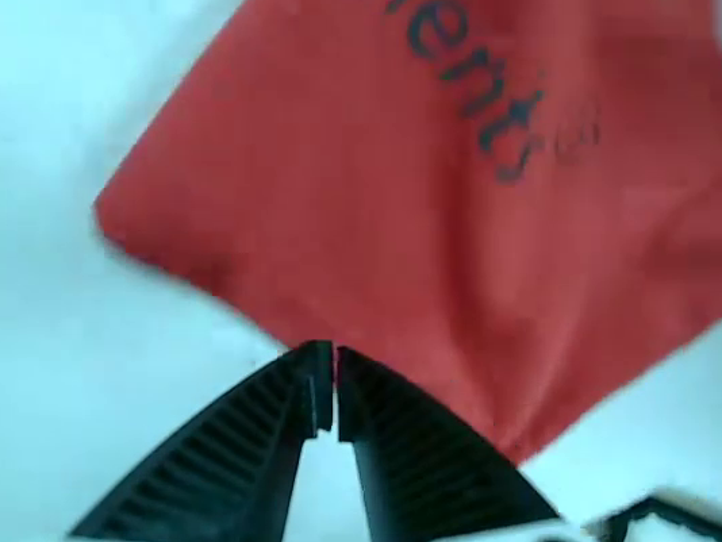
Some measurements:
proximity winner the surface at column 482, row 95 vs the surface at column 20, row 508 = surface at column 482, row 95
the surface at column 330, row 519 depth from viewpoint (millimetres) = 215
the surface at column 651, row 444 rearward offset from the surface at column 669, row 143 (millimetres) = 48
